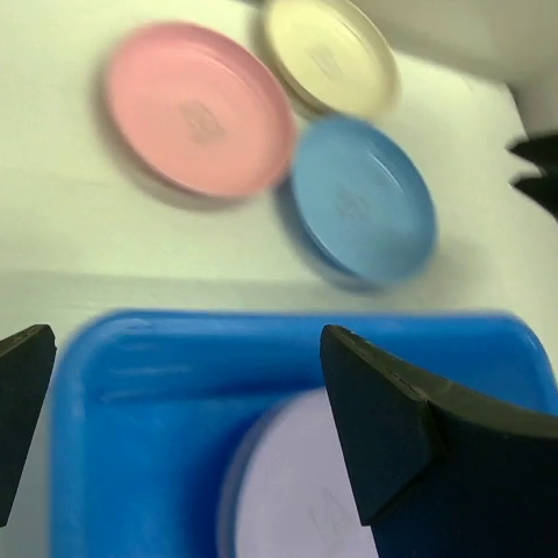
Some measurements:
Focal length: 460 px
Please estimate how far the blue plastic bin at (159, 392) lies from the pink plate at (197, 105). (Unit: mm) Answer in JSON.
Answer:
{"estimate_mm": 292}
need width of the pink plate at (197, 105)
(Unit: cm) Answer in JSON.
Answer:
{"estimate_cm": 19.8}
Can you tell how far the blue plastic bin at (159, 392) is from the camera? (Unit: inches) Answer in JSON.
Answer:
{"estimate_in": 13.5}
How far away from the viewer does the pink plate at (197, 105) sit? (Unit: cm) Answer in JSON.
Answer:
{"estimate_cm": 46.4}
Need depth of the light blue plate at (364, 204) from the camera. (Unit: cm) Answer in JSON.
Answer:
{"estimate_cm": 52.1}
